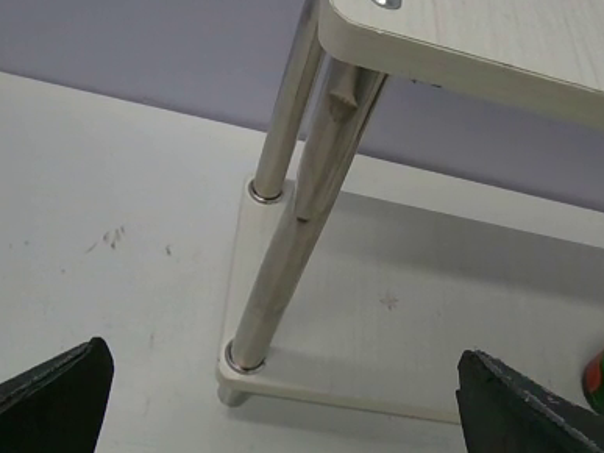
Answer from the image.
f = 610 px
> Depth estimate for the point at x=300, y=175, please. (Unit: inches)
11.0 inches
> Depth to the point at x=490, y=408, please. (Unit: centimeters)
12.0 centimeters
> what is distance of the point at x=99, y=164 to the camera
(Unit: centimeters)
58.9 centimeters
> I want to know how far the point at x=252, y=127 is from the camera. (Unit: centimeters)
67.3 centimeters
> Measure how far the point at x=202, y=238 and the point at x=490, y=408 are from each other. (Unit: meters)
0.465 meters
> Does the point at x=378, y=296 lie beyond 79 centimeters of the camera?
no
